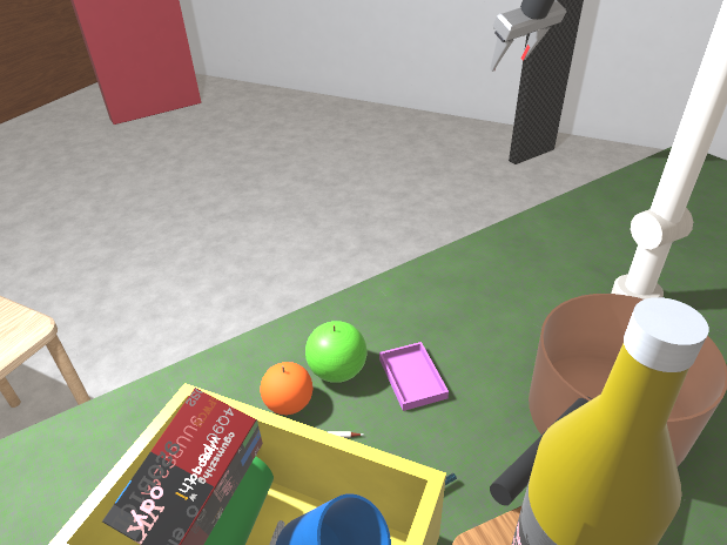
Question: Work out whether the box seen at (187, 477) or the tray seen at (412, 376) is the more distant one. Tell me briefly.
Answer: The tray is further away.

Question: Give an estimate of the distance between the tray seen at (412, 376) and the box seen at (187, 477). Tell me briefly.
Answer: About 371 millimetres, straight-line.

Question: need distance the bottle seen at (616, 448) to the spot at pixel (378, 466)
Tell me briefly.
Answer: The distance is about 304 millimetres.

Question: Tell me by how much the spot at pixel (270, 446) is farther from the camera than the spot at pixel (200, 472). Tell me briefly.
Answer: 129 millimetres.

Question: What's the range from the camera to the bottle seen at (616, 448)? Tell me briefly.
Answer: I'd say 278 millimetres.

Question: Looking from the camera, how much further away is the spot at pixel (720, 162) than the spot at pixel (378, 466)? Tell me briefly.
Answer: 679 millimetres farther.

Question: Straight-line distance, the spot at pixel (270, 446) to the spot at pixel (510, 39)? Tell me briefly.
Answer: The distance is about 705 millimetres.

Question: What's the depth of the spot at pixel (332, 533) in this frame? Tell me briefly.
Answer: Roughly 554 millimetres from the viewpoint.

